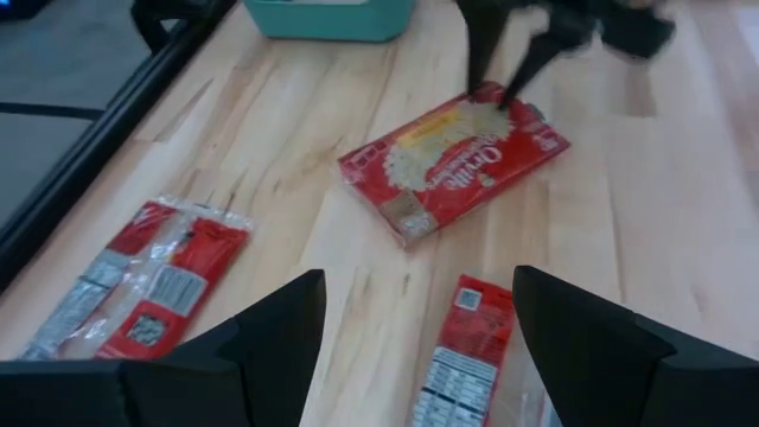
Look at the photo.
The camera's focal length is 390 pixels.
To line the gripper up with the red popcorn bag @ x=125, y=312, it should move 0.187 m left and 0.095 m down.
In the pointing direction, the distance still to close between the jaws and the red popcorn bag @ x=125, y=312 is 0.126 m.
Measured from the fingertips, the red popcorn packet @ x=446, y=161 is 0.208 m away.
